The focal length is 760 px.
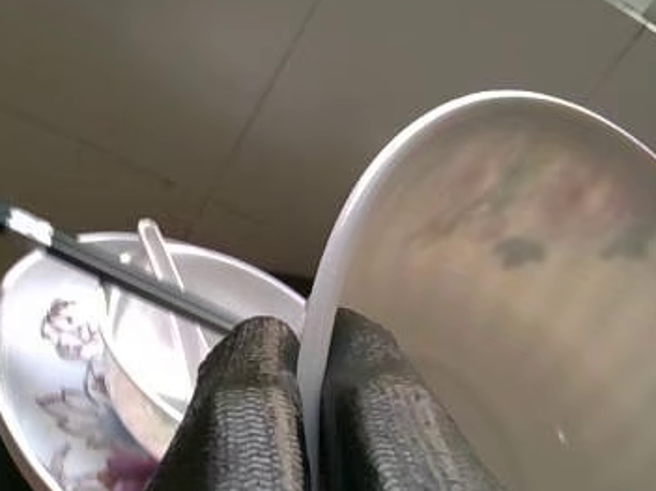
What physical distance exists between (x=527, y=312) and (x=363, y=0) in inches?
13.18

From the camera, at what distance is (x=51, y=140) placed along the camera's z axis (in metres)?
0.48

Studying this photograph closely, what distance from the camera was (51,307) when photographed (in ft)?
1.07

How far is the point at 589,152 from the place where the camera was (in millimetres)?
156

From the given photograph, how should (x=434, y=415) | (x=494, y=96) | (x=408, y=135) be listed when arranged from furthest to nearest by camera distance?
1. (x=494, y=96)
2. (x=408, y=135)
3. (x=434, y=415)

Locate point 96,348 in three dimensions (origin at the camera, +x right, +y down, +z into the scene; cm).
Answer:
(-10.6, 4.7, 33.4)

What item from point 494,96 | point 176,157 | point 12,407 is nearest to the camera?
point 494,96

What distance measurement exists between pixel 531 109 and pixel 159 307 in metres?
0.20

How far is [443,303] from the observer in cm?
15.7

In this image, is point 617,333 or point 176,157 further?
point 176,157

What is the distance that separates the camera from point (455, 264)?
0.15 metres

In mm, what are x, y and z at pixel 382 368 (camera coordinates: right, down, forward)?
(5, 12, 76)

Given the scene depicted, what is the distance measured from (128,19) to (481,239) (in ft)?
1.16

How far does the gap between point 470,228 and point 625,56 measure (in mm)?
405

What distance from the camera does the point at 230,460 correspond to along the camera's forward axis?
0.06 meters

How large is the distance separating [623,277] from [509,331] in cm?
2.6

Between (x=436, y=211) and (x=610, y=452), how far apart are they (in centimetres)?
7.4

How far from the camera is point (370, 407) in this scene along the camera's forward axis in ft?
0.23

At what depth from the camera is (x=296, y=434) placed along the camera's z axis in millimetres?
66

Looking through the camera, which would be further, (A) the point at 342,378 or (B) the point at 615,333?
(B) the point at 615,333

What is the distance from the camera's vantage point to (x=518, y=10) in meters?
0.48

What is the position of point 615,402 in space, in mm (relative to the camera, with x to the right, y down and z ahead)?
(63, 35, 175)

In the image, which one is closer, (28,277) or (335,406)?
(335,406)
